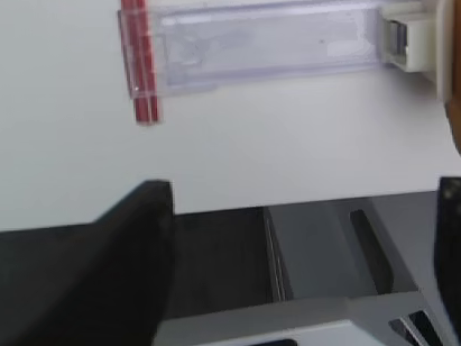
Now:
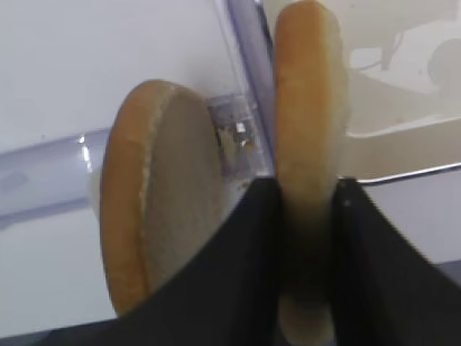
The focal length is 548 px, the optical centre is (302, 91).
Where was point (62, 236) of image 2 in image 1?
[269, 105]
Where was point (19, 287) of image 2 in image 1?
[202, 158]
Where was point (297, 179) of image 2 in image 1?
moved
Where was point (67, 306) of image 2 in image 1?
[248, 184]
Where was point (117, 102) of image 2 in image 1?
out of view
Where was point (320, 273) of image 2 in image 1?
moved
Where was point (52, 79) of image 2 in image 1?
out of view
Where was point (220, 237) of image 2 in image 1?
on the gripper
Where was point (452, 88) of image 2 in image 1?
out of view
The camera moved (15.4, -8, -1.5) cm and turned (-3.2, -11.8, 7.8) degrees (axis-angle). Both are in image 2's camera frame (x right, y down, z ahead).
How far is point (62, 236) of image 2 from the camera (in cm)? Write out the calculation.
Same point in image 1: (269, 105)
Lens distortion: small
Without the rotation = (269, 105) rotated by (3.2, 11.8, -7.8) degrees = (382, 71)
Shift in x = 382 - 62 = 320 px
Pixels from centre = 382 - 302 = 80 px
Depth = (focal length × move right - pixels from centre × move ahead) / shift = (548 × 15.4 - 80 × (-1.5)) / 320 = (8439.2 - (-120)) / 320 = 8559.2 / 320 = 26.7 cm
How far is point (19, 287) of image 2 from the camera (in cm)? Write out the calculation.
Same point in image 1: (202, 158)
Lens distortion: small
Without the rotation = (202, 158) rotated by (3.2, 11.8, -7.8) degrees = (324, 131)
Shift in x = 324 - 19 = 305 px
Pixels from centre = 324 - 302 = 22 px
Depth = (focal length × move right - pixels from centre × move ahead) / shift = (548 × 15.4 - 22 × (-1.5)) / 305 = (8439.2 - (-33)) / 305 = 8472.2 / 305 = 27.8 cm
